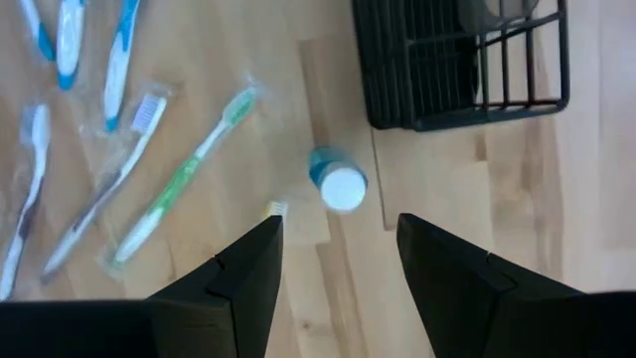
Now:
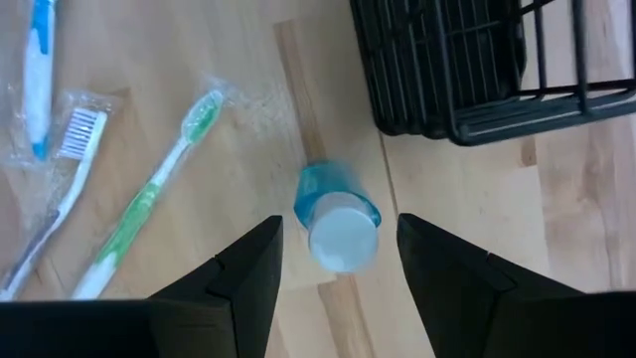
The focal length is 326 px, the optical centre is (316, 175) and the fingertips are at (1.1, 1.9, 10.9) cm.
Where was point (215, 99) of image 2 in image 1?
[251, 94]
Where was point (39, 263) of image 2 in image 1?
[100, 213]
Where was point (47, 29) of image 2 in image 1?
[129, 31]
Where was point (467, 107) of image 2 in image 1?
[436, 113]
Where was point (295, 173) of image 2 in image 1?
[306, 155]
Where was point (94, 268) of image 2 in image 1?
[145, 219]
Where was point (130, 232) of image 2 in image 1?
[175, 192]
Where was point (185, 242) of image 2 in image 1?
[216, 203]
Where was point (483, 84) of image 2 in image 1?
[448, 98]
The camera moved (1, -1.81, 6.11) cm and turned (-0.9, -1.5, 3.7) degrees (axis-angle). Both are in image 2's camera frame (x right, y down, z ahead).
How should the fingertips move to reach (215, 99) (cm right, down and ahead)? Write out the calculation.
Same point in image 1: (251, 94)
Lens distortion: small
Corrected for the turn = (251, 94) rotated by (0.9, 1.5, -3.7) degrees = (254, 93)
Shift in x = 254 - 215 = 39 px
Pixels from centre = 254 - 316 = -62 px
Depth = (focal length * move right - pixels from centre * move ahead) / shift = (326 * 1 - (-62) * 6.11) / 39 = (326 - (-378.82)) / 39 = 704.82 / 39 = 18.1 cm
Right of the camera = (x - centre x) * depth / focal length = (215 - 316) * 18.1 / 326 = -5.6 cm
Down from the camera = (y - centre y) * depth / focal length = (99 - 175) * 18.1 / 326 = -4.2 cm
From the fingertips = (right, down, depth) - fingertips = (-5.6, -4.2, 18.1) - (1.1, 1.9, 10.9) = (-6.7, -6.1, 7.2) cm
Between the fingers? no
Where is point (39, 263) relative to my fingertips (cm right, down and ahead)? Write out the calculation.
Same point in image 1: (100, 213)
Lens distortion: small
Corrected for the turn = (100, 213) rotated by (0.9, 1.5, -3.7) degrees = (115, 221)
Shift in x = 115 - 39 = 76 px
Pixels from centre = 115 - 316 = -201 px
Depth = (focal length * move right - pixels from centre * move ahead) / shift = (326 * 1 - (-201) * 6.11) / 76 = (326 - (-1228.11)) / 76 = 1554.11 / 76 = 20.4 cm
Right of the camera ≈ -17.6 cm
Down from the camera ≈ 5.6 cm
From the fingertips = (right, down, depth) - fingertips = (-17.6, 5.6, 20.4) - (1.1, 1.9, 10.9) = (-18.7, 3.7, 9.5) cm
Between the fingers? no
